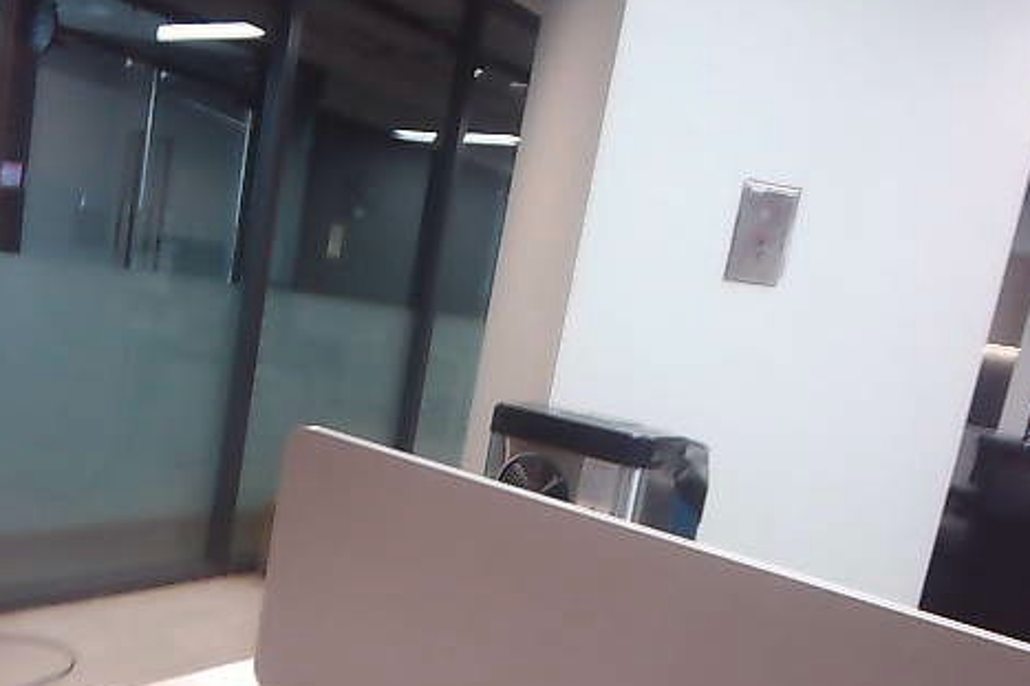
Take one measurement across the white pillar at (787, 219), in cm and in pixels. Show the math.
Physical size ≈ 89.1 cm
Edges: (593, 170), (1001, 274)
Size in the image = sqrt((1001 - 593)^2 + (274 - 170)^2) = 421 px
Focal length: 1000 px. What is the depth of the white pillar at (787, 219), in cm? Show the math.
Distance = focal length * physical size / size in the image = 1000 * 89.1 / 421 = 211.6 cm
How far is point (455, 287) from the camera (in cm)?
446.4
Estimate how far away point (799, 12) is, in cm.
207.8
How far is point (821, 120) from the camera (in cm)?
210.7
